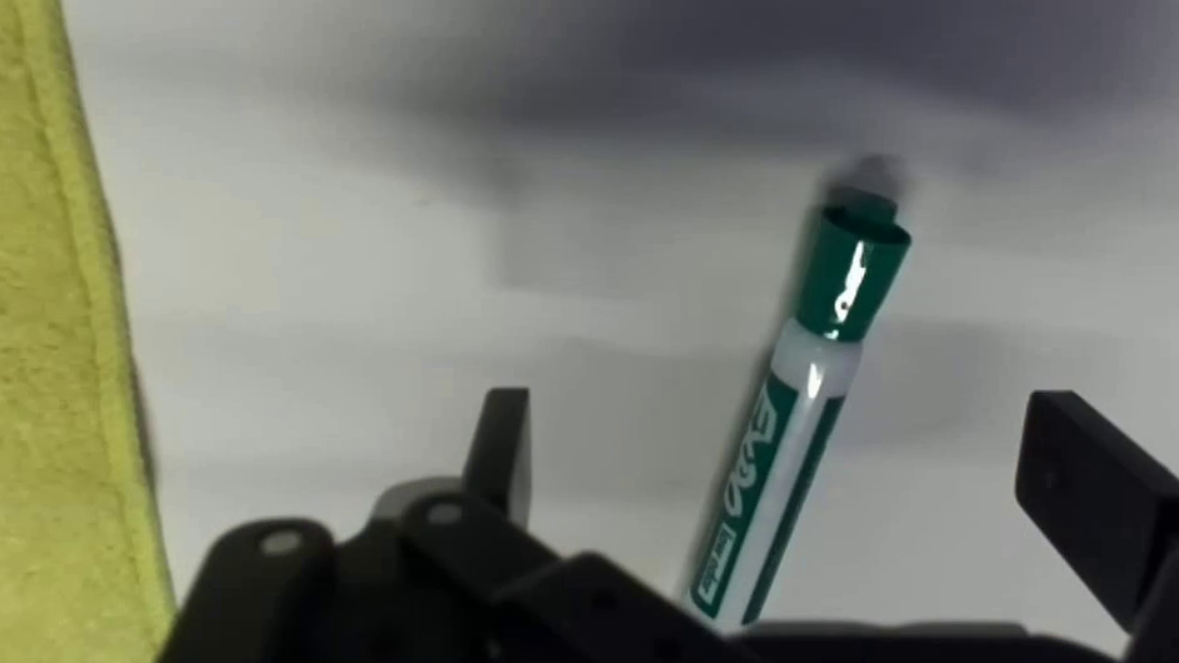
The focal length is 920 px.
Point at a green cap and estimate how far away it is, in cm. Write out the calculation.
Location: (859, 245)
Edges: (836, 339), (873, 193)
Apparent size = √((873 − 836)² + (339 − 193)²) = 151 px
Actual size ≈ 3.1 cm
Depth = focal length × actual size / apparent size = 920 × 3.1 / 151 = 18.9 cm
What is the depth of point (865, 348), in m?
0.206
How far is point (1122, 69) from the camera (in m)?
0.181
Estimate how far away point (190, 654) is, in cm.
9.0
